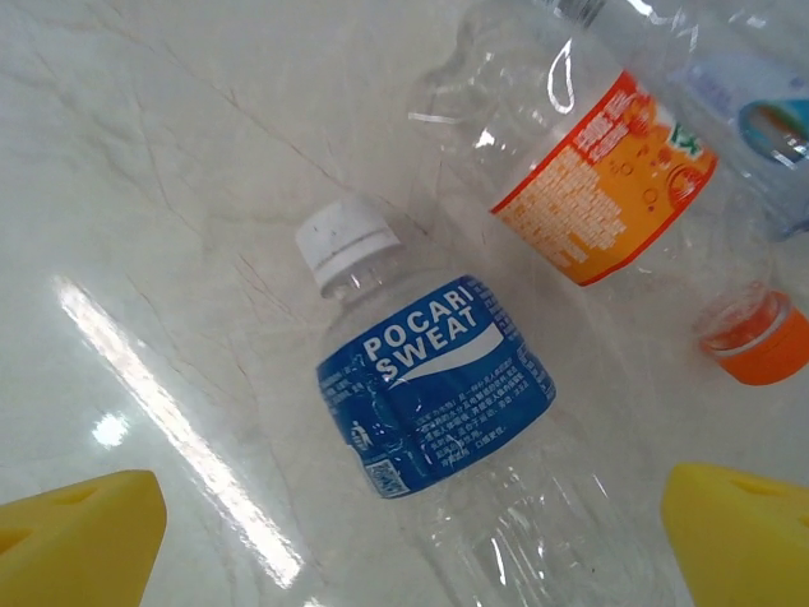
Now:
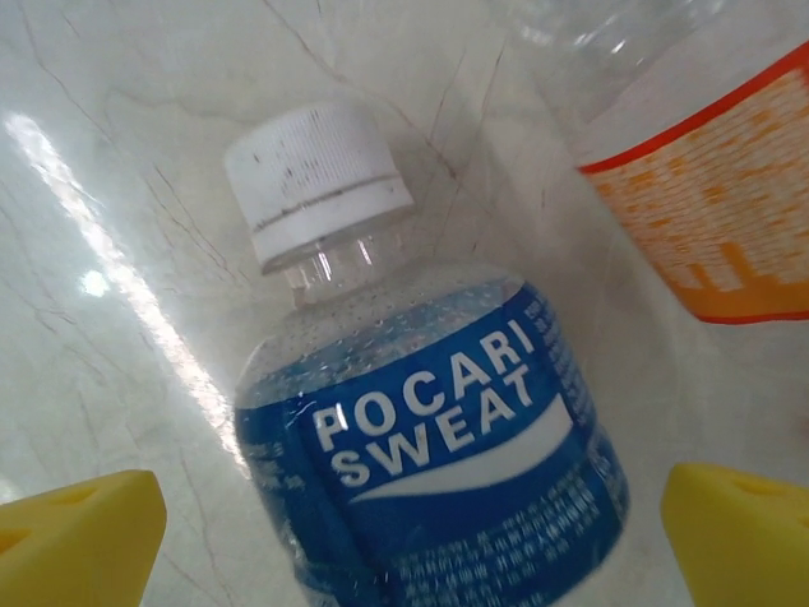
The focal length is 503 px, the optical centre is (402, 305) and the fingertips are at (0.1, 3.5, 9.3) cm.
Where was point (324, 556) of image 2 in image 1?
[379, 429]
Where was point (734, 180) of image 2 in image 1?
[560, 200]
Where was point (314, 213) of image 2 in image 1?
[349, 251]
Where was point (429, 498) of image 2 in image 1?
[429, 376]
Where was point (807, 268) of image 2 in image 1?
[611, 238]
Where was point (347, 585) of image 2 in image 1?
[396, 443]
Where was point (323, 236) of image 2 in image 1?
[355, 262]
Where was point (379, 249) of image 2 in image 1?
[385, 268]
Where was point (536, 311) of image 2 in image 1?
[474, 283]
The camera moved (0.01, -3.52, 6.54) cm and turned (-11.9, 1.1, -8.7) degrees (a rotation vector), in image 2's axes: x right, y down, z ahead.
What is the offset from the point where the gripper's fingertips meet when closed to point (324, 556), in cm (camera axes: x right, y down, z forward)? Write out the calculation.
In image 1: (379, 429)
Lens distortion: small
Without the rotation = (379, 429) rotated by (11.9, -1.1, 8.7) degrees = (360, 317)
Disparity in y = 317 - 556 = -239 px
Pixels from centre = 317 - 305 = 12 px
Depth = (focal length · move down - pixels from centre · move ahead) / disparity = (503 · (-3.52) - 12 · 6.54) / (-239) = (-1770.56 - 78.48) / (-239) = -1849.04 / (-239) = 7.7 cm
Right of the camera = (x - centre x) · depth / focal length = (324 - 402) · 7.7 / 503 = -1.2 cm
Down from the camera = (y - centre y) · depth / focal length = (556 - 305) · 7.7 / 503 = 3.8 cm
From the fingertips = (right, down, depth) - fingertips = (-1.2, 3.8, 7.7) - (0.1, 3.5, 9.3) = (-1.3, 0.3, -1.6) cm
Between the fingers? yes
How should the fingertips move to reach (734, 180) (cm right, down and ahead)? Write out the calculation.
In image 1: (560, 200)
Lens distortion: small
Without the rotation = (560, 200) rotated by (11.9, -1.1, 8.7) degrees = (582, 113)
Disparity in x = 582 - 734 = -152 px
Pixels from centre = 582 - 402 = 180 px
Depth = (focal length · move right - pixels from centre · move ahead) / disparity = (503 · 0.01 - 180 · 6.54) / (-152) = (5.03 - 1177.2) / (-152) = -1172.17 / (-152) = 7.7 cm
Right of the camera = (x - centre x) · depth / focal length = (734 - 402) · 7.7 / 503 = 5.1 cm
Down from the camera = (y - centre y) · depth / focal length = (180 - 305) · 7.7 / 503 = -1.9 cm
From the fingertips = (right, down, depth) - fingertips = (5.1, -1.9, 7.7) - (0.1, 3.5, 9.3) = (5.0, -5.4, -1.6) cm
Between the fingers? no
